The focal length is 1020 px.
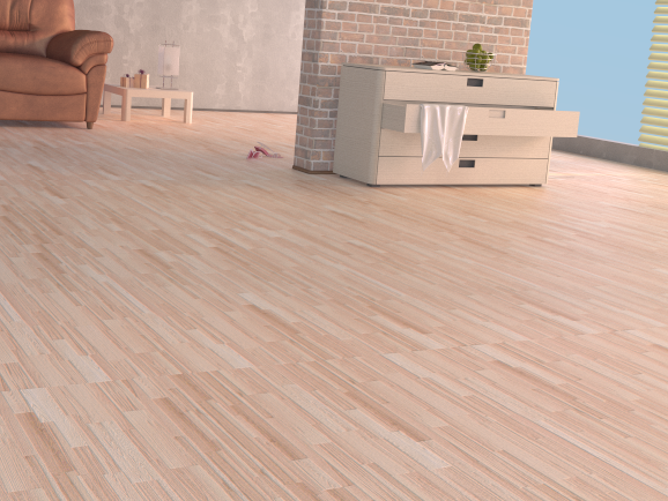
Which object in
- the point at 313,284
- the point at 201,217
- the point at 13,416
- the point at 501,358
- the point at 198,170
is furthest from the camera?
the point at 198,170

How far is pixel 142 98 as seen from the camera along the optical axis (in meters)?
8.74

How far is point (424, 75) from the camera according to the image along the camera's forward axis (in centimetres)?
520

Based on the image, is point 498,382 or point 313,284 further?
point 313,284

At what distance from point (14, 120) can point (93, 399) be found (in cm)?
537

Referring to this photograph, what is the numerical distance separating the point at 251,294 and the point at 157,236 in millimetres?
813

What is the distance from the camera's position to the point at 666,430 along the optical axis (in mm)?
2140

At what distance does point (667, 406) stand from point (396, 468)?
76 centimetres

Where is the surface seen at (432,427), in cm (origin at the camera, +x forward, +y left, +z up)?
(205, -19, -35)

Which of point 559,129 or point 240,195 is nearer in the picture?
point 240,195

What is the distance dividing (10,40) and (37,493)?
19.5 ft

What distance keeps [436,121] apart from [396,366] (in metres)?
2.79

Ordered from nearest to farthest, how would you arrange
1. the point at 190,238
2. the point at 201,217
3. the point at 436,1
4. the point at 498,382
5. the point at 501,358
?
the point at 498,382
the point at 501,358
the point at 190,238
the point at 201,217
the point at 436,1

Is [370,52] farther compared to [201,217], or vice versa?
[370,52]

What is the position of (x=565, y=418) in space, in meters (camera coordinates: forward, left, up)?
(2.16, -0.48, -0.35)

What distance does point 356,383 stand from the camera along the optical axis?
2266mm

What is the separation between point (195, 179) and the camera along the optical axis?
500 cm

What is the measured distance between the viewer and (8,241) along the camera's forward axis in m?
3.35

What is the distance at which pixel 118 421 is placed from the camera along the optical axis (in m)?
1.95

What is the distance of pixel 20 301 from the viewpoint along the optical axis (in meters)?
2.68

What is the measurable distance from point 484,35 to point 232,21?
3.65m

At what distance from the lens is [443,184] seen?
541cm

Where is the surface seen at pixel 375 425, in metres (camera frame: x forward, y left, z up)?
(2.03, -0.08, -0.34)
